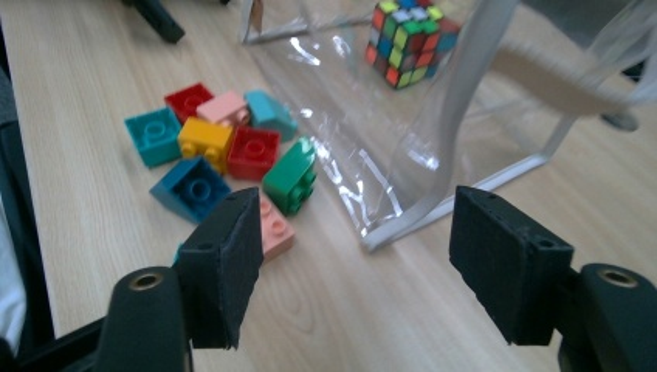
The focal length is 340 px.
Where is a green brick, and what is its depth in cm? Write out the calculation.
Pixel: (290, 177)
Edges: (273, 201), (315, 155)
Size in pixels = √((315 - 273)² + (201 - 155)²) = 62 px
Physical size ≈ 4.1 cm
Distance = focal length · physical size / size in pixels = 340 · 4.1 / 62 = 22.5 cm
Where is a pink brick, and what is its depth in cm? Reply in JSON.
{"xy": [276, 233], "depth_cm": 20.3}
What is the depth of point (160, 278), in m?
0.06
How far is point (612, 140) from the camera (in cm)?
33.8
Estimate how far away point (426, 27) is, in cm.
29.0
